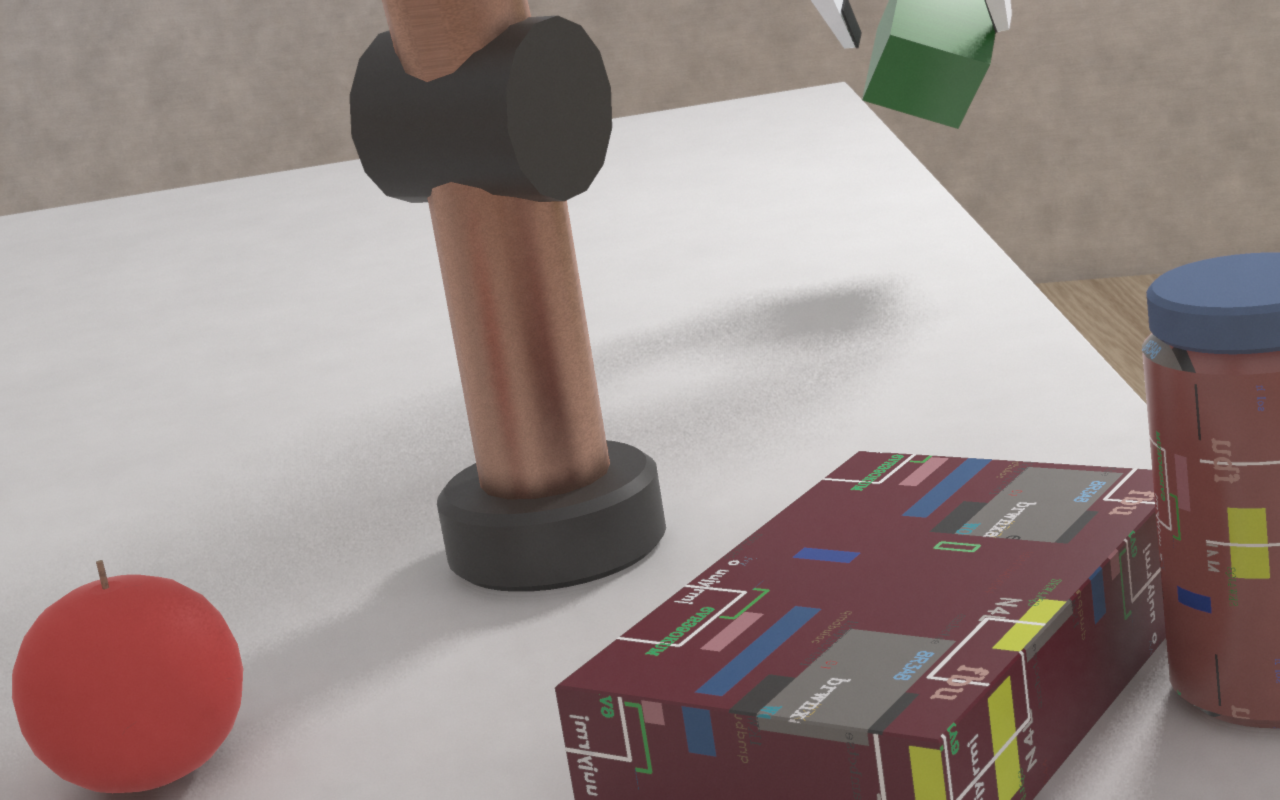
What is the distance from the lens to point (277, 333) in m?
1.375

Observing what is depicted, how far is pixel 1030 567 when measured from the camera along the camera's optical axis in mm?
723

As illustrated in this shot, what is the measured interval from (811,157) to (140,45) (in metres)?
2.383

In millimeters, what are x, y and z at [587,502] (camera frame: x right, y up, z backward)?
(-22, -42, -893)

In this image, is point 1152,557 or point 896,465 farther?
point 896,465

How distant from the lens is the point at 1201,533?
681 mm

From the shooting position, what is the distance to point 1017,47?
3417mm

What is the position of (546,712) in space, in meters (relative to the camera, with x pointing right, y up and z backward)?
(-0.034, -0.114, -0.789)

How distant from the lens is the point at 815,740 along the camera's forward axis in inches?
25.23

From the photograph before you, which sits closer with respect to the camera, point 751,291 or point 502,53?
point 502,53

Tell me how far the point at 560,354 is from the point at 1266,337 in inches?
12.86

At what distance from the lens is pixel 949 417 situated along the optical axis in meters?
1.030

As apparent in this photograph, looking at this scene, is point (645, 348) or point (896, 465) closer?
point (896, 465)

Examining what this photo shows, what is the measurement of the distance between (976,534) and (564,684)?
163 mm

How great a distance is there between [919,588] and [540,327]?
0.759 feet

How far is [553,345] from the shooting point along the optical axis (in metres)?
0.890

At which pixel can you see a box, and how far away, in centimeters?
(884, 641), 68.5 centimeters

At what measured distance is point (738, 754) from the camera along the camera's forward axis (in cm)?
65.9
